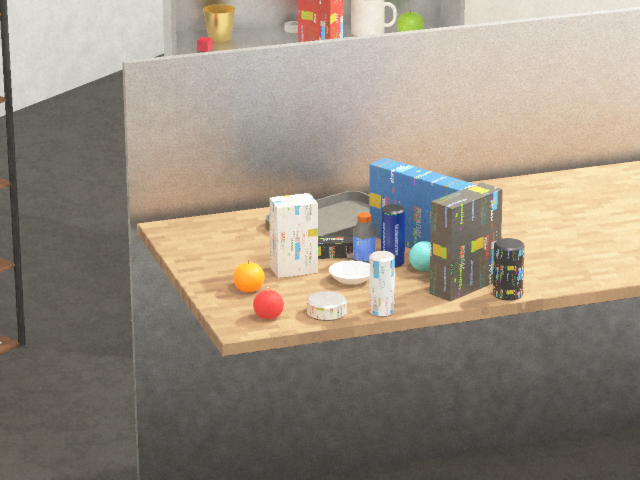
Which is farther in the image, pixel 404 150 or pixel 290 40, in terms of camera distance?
pixel 290 40

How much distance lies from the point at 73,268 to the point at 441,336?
65.53 inches

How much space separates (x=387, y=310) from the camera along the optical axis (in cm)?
512.1

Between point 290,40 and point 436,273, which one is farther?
point 290,40

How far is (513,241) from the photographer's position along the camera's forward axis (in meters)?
5.20

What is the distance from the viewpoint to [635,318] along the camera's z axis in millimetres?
6202

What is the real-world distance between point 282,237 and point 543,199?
2.554 feet

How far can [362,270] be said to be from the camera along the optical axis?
5334 millimetres

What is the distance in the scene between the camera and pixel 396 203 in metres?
5.47

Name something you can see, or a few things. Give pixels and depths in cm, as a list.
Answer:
- bottle [363,238]: 535.4 cm

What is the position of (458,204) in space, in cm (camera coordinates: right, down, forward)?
(29.5, -7.6, 514.3)

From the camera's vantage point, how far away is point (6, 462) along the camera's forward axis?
6150 millimetres

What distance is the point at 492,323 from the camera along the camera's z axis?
6070 millimetres

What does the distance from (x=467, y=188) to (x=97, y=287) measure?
7.221 feet

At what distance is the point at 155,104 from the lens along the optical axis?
556.4cm

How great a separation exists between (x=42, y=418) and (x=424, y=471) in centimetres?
104.2

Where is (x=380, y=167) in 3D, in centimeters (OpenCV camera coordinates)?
(13.7, -16.4, 546.8)

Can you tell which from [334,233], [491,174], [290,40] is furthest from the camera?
[290,40]
